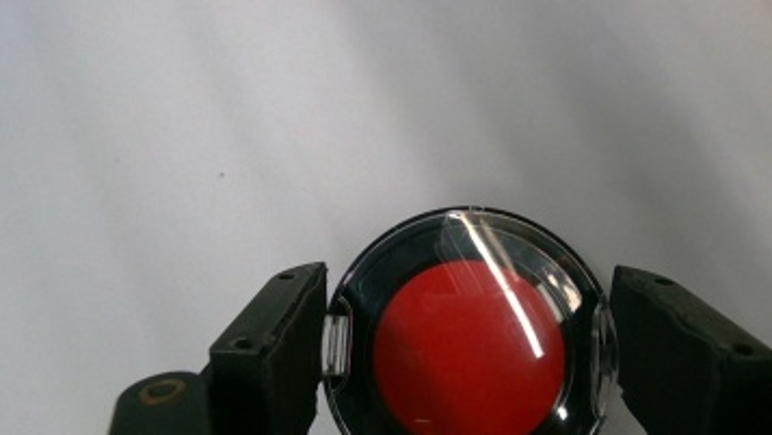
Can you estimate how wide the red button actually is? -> about 1.3 in
